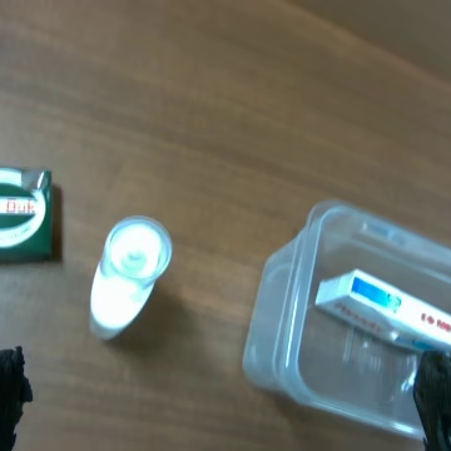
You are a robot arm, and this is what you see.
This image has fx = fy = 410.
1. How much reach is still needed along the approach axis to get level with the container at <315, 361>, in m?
0.18 m
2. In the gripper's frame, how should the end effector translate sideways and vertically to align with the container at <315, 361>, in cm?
right 8 cm, then down 18 cm
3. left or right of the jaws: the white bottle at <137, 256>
left
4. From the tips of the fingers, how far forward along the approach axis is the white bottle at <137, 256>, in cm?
8 cm
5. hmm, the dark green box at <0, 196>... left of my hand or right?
left
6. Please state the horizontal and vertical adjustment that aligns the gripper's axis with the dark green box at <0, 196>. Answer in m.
left 0.15 m, then down 0.03 m
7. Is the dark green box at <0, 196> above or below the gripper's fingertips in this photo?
above
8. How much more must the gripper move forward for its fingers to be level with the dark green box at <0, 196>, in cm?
18 cm
